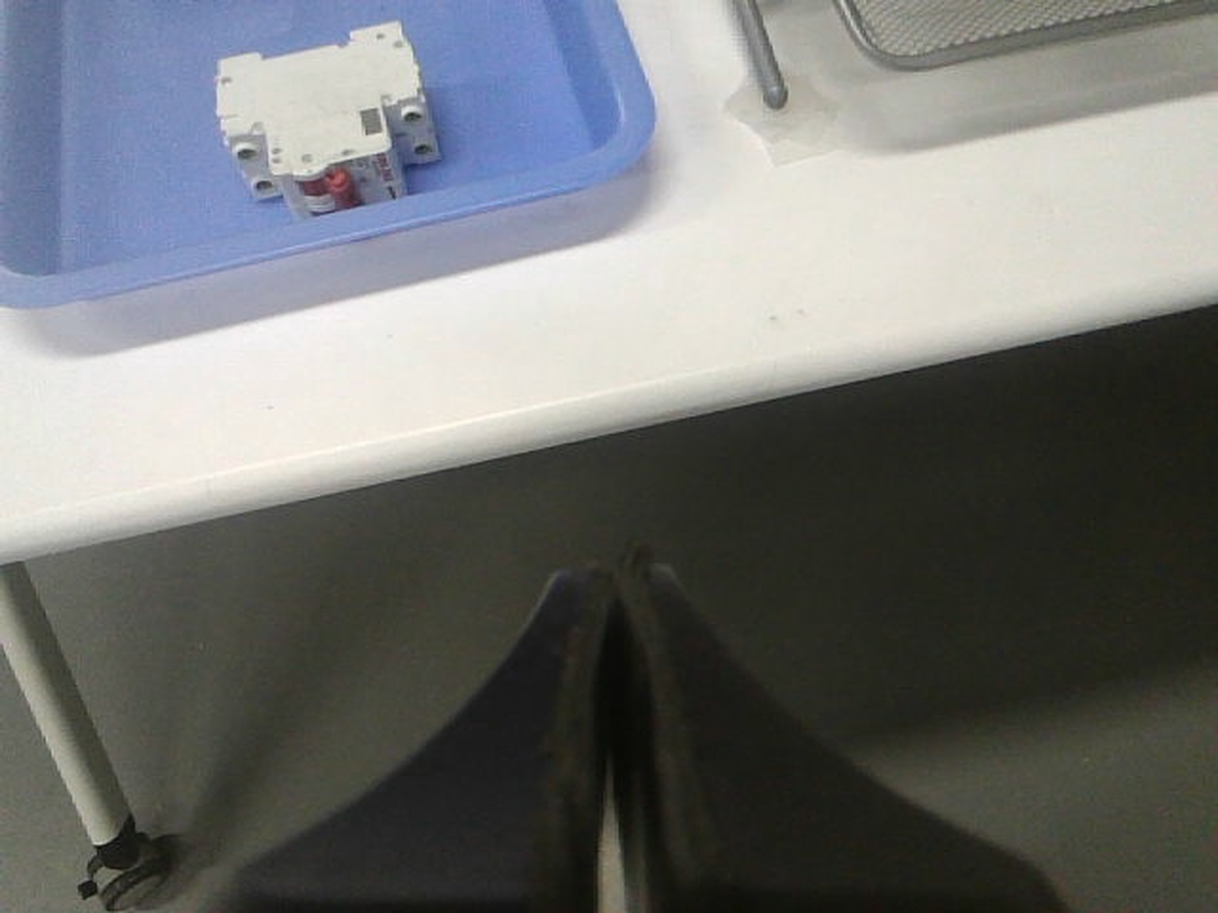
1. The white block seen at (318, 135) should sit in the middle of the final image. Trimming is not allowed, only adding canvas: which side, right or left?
left
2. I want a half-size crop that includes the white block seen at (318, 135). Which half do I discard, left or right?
right
